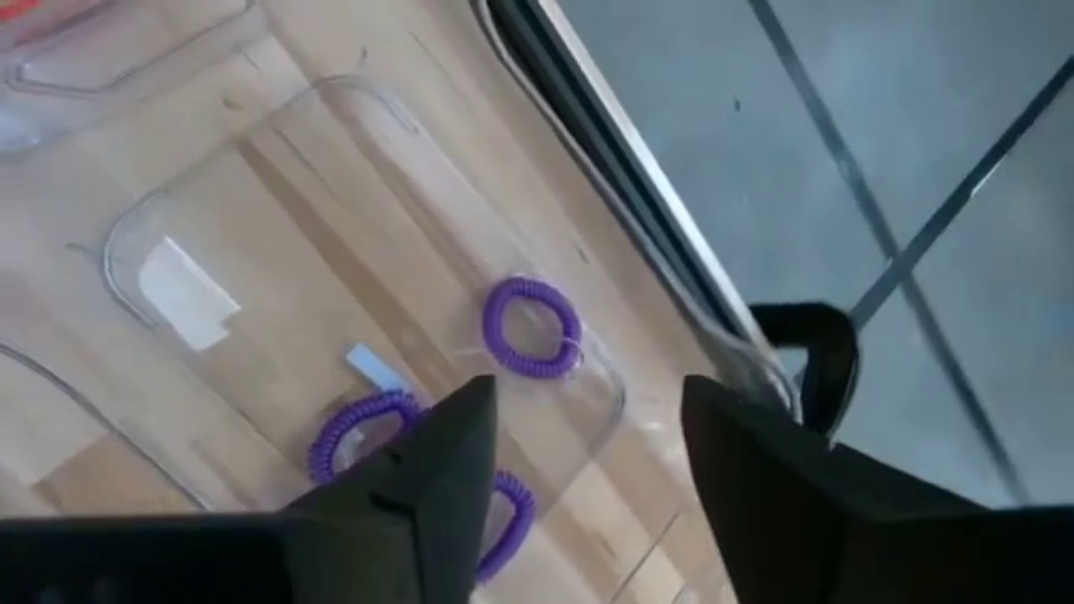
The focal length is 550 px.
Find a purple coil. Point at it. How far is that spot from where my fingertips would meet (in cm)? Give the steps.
Where the fingertips would meet: at (597, 397), depth ≈ 10.9 cm
Purple coil: at (512, 287), depth ≈ 28.6 cm
Ahead = object depth - fingertip depth = 28.6 - 10.9 = 17.7 cm
Right of the fingertips ≈ -2.7 cm
Down from the fingertips ≈ -2.7 cm
Straight-line distance = √(ahead² + right² + down²) = √(17.7² + (-2.7)² + (-2.7)²) = 18.1 cm
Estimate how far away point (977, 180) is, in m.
1.482
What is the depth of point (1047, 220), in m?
1.599
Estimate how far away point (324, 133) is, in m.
0.255
